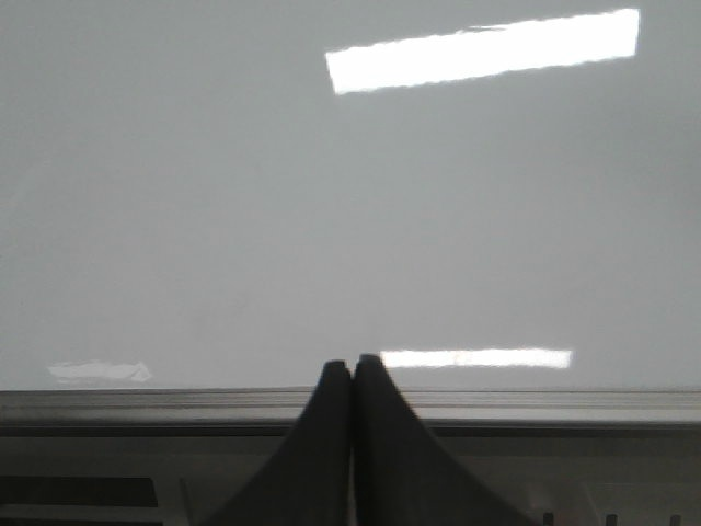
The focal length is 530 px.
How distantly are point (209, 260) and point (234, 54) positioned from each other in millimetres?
139

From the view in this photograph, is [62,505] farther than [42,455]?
Yes

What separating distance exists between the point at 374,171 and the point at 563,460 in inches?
8.21

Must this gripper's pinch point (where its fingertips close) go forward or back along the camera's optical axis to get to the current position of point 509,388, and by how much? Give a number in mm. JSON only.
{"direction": "forward", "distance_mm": 177}

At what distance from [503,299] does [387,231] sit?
7.7cm

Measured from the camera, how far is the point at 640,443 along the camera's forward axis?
0.940ft

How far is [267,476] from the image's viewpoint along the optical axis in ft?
0.238

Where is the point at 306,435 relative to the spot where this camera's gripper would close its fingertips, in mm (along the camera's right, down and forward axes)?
(-8, -4, -35)

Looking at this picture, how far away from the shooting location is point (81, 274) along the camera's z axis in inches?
13.64

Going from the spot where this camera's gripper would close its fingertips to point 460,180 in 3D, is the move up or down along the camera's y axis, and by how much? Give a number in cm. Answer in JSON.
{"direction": "up", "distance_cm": 7.4}

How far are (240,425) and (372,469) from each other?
0.822 ft

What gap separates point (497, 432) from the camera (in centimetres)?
29.3

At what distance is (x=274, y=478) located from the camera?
72mm

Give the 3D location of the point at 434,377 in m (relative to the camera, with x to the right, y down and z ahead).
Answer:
(0.044, 0.071, 0.301)

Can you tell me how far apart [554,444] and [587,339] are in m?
0.060

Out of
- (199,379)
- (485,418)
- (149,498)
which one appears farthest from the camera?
(149,498)

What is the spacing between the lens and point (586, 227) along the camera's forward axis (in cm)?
30.4

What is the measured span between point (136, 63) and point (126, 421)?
0.235 metres

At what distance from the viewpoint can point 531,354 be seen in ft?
0.972

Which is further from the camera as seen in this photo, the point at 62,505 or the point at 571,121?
the point at 62,505

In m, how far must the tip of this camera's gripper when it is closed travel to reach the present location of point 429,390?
0.193

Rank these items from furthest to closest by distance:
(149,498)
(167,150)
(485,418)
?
(149,498) → (167,150) → (485,418)

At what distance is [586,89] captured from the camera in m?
0.316

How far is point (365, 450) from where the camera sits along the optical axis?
0.086m

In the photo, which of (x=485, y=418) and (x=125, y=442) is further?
(x=125, y=442)

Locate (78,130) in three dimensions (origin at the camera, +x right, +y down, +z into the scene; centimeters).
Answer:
(-18.9, -8.2, 36.9)

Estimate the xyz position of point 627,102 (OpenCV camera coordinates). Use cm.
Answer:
(15.7, -8.6, 31.1)
